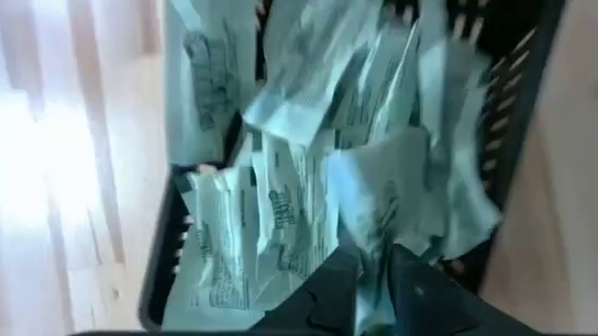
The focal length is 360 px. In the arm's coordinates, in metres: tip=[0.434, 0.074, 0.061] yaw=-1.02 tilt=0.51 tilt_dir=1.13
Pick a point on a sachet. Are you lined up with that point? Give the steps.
Sachet: at (376, 209)
Going straight down, the gripper lands at: (376, 262)
Offset right in the picture ≈ 0.001 m
Offset up in the picture ≈ 0.016 m
Picture right, in the arm's axes = (cos(yaw), sin(yaw)) = (cos(-1.02), sin(-1.02)) = (0.523, -0.852)
Picture up, in the arm's axes = (-sin(yaw), cos(yaw)) = (0.852, 0.523)
Move = offset right × picture right + offset up × picture up = 0.001 × (0.523, -0.852) + 0.016 × (0.852, 0.523) = (0.014, 0.008) m
Goal = tip + move = (0.434, 0.074) + (0.014, 0.008) = (0.448, 0.082) m
Length of the move = √(0.014² + 0.008²) = 0.016 m
Lined up (within 0.02 m)? 0.016 < 0.02, so yes
